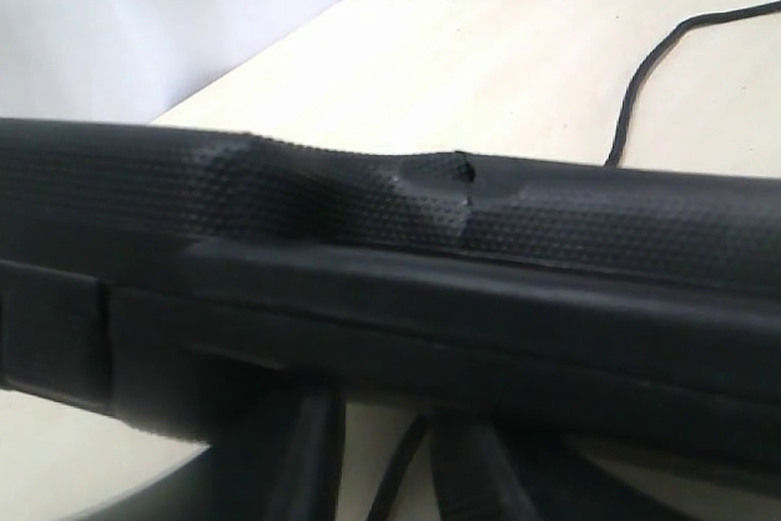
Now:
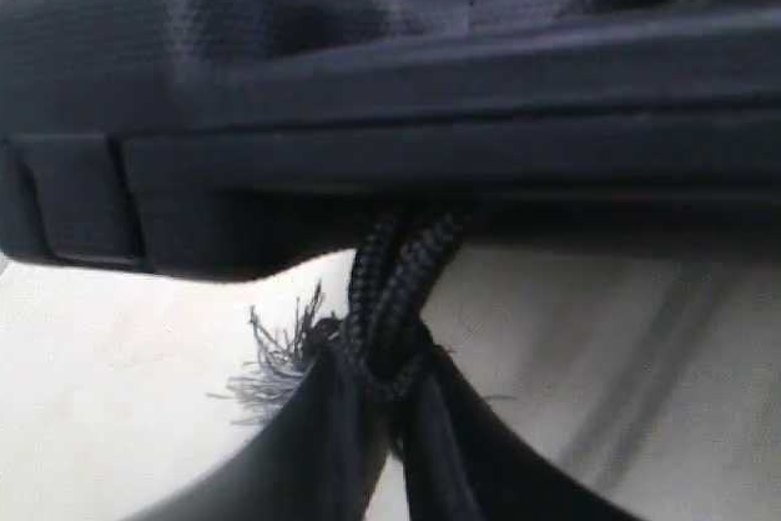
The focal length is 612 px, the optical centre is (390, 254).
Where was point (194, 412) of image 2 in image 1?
[26, 452]
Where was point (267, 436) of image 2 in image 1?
on the gripper
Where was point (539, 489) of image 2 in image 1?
on the gripper
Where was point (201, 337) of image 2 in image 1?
hidden
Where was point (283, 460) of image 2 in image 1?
on the gripper
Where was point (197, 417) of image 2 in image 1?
[28, 458]
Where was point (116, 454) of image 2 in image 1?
out of view
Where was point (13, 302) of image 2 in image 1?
out of view
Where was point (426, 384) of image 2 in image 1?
on the gripper
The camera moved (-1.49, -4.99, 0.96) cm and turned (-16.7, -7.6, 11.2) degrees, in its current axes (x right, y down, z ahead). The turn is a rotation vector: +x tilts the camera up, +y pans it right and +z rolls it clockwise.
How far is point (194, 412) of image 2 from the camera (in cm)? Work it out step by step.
In image 1: (26, 452)
Lens distortion: small
Without the rotation = (26, 452) rotated by (16.7, 7.6, -11.2) degrees = (169, 313)
Parallax in y = 313 - 412 = -99 px
Pixels from centre = 313 - 254 = 59 px
Depth = (focal length * move down - pixels from centre * move ahead) / parallax = (612 * (-4.99) - 59 * 0.96) / (-99) = (-3053.88 - 56.64) / (-99) = -3110.52 / (-99) = 31.4 cm
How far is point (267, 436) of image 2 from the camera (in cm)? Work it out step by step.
In image 1: it moves with the camera, so can't triangulate
Depth: about 8.2 cm
